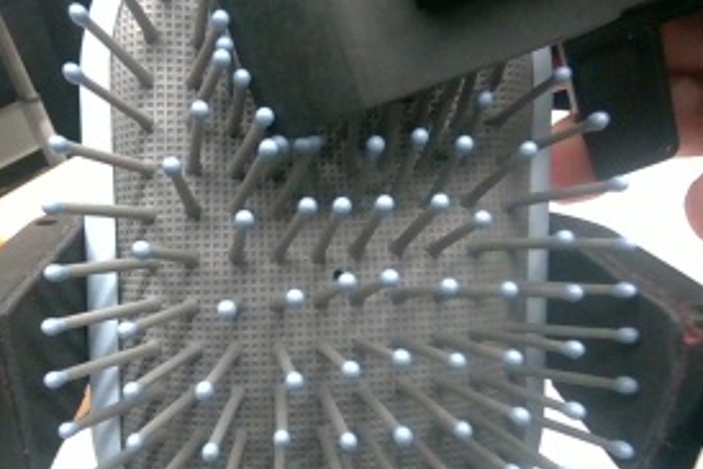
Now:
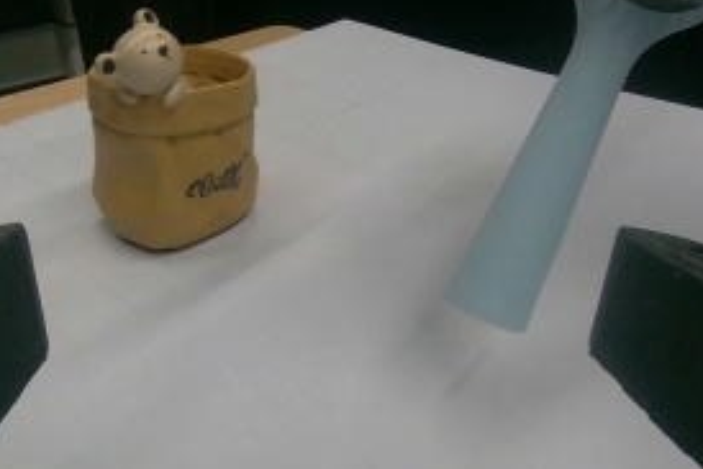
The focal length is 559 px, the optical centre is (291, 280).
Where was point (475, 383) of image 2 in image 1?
out of view
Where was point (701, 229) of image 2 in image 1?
hidden
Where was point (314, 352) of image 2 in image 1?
out of view
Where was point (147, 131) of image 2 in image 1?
out of view
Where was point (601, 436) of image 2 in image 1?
out of view
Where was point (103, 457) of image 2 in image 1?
out of view
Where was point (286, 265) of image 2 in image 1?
out of view
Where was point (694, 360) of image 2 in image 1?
on the gripper
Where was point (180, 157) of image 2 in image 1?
out of view
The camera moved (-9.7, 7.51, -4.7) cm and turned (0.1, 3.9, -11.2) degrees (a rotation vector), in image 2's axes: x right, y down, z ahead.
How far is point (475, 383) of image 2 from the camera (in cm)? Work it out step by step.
In image 1: out of view, so can't triangulate
Depth ≈ 21.8 cm
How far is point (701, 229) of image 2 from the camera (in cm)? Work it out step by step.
In image 1: hidden, so can't triangulate
Depth ≈ 31.8 cm
